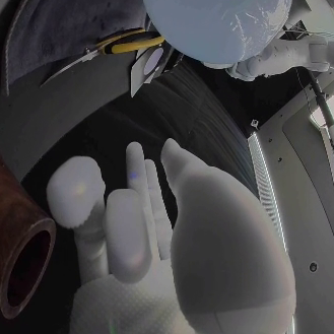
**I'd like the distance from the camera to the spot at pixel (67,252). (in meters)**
About 0.36 m.

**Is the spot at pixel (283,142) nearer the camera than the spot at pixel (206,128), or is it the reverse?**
The spot at pixel (206,128).

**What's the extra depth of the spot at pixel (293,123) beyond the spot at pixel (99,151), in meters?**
About 0.99 m.

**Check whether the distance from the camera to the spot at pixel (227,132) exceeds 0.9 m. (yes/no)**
Yes.

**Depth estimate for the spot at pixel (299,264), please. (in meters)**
About 0.75 m.

